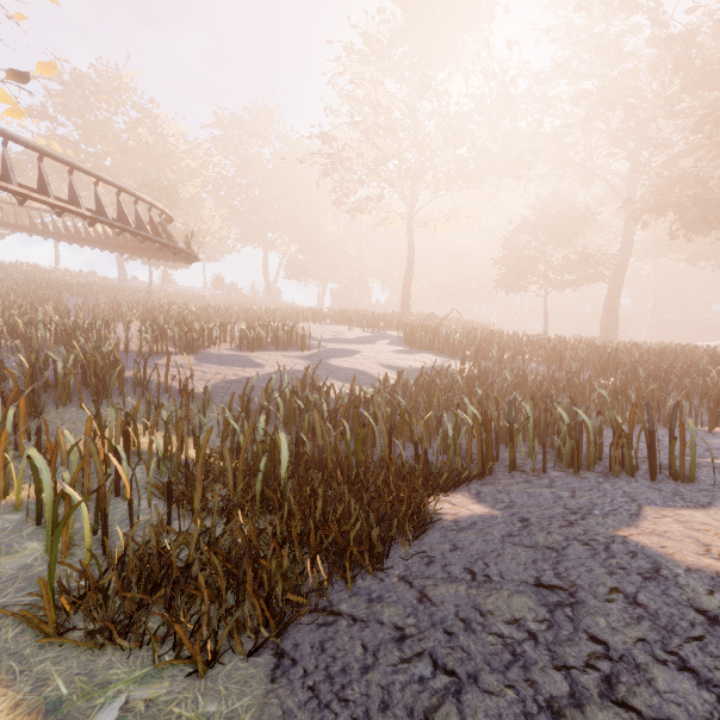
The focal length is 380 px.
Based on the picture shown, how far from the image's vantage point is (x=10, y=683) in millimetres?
2189

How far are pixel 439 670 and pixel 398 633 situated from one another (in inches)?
14.6

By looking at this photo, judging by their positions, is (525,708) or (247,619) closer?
(525,708)

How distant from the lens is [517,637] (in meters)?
2.55

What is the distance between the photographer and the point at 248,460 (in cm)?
675

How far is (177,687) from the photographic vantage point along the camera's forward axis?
7.10 feet

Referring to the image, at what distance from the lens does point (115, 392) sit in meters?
9.11

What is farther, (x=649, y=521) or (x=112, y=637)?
(x=649, y=521)

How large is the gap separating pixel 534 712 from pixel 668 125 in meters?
52.1

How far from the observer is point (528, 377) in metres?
12.9

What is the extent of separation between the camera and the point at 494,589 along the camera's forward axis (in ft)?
10.1

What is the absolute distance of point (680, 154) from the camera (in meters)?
27.9

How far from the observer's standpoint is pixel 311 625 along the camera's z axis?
2666mm

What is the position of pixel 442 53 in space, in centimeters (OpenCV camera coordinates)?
(598, -2220, 2761)

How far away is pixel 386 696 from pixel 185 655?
4.20 ft

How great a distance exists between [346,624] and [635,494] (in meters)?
4.66

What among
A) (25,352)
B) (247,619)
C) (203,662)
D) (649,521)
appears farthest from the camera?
(25,352)

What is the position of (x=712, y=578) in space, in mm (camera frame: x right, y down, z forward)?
(2979, 1854, 3220)

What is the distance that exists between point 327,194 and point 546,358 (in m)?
66.6

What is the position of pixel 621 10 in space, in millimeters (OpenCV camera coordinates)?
(16960, -22684, 24724)

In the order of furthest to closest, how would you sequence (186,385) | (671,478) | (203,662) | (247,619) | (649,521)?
1. (186,385)
2. (671,478)
3. (649,521)
4. (247,619)
5. (203,662)

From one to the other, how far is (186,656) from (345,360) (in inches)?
523

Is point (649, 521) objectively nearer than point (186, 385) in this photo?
Yes
